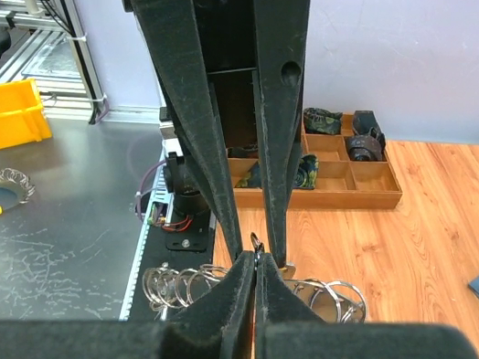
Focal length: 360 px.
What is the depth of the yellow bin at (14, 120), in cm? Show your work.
True size ≈ 13.2 cm
Opposite edges: (3, 84), (17, 144)
Apparent size = sqrt((17 - 3)^2 + (144 - 84)^2) = 62 px
Depth = focal length * true size / apparent size = 360 * 13.2 / 62 = 76.6 cm
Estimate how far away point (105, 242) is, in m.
0.61
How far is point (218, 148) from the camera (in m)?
0.14
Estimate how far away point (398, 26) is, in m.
0.73
